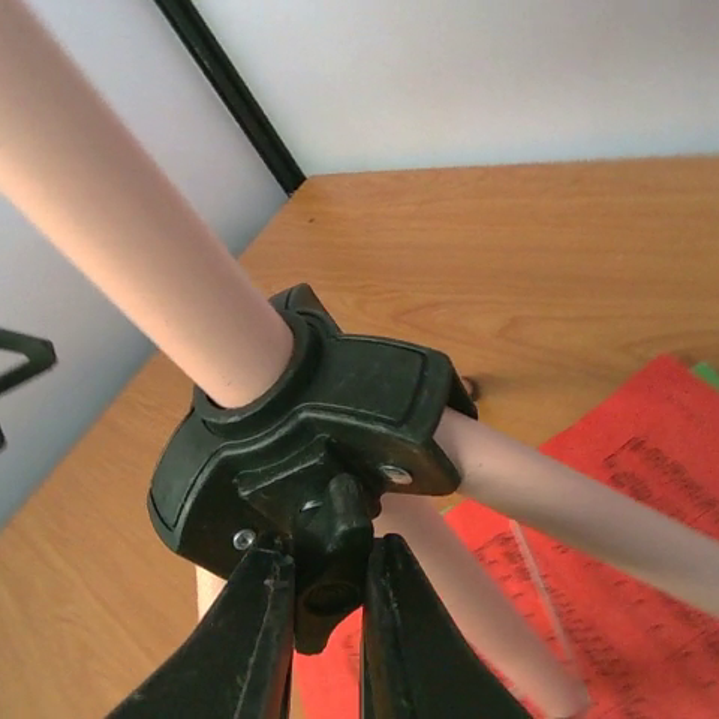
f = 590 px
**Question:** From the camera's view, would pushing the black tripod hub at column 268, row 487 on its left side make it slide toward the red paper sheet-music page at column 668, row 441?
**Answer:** yes

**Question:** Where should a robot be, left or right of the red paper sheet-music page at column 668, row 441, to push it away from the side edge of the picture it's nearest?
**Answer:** right

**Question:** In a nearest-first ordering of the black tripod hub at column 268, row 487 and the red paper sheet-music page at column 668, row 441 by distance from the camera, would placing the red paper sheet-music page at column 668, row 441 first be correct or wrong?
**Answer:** wrong

